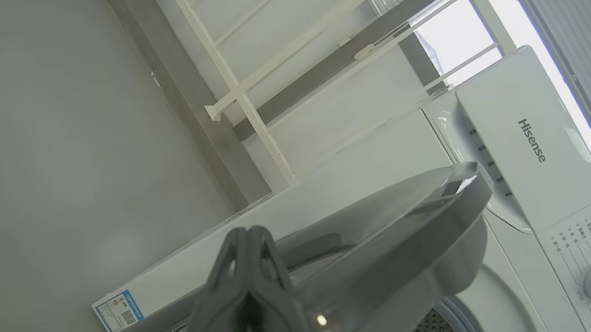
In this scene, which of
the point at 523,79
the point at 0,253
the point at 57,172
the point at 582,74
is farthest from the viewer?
the point at 582,74

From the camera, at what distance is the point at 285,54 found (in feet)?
4.021

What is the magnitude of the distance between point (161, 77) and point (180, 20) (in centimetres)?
27.3

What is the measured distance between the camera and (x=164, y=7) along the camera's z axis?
137.1 centimetres

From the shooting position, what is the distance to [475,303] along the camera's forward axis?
463mm

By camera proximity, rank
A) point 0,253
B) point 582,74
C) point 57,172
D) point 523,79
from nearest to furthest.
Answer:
point 523,79 → point 0,253 → point 57,172 → point 582,74

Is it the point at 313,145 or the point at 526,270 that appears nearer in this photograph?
the point at 526,270

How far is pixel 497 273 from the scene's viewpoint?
17.50 inches

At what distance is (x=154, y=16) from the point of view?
1.344 meters

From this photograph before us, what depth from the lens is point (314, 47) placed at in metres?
1.270

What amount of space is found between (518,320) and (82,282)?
0.734m

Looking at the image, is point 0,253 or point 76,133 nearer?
point 0,253

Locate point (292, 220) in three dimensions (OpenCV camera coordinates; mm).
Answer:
(-5, 74, 473)

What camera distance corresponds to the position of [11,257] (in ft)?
1.835

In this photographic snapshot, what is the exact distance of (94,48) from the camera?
1095 mm

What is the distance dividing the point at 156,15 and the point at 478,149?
52.95 inches

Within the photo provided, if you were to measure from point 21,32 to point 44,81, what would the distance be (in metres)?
0.158

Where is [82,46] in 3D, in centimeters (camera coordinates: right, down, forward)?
(-67.4, -38.3, 104.2)

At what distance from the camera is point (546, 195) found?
16.55 inches

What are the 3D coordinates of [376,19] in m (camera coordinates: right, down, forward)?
(0.262, -0.482, 1.208)

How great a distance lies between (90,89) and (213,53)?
0.455 metres

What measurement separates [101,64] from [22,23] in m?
0.252

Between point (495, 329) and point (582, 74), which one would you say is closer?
point (495, 329)
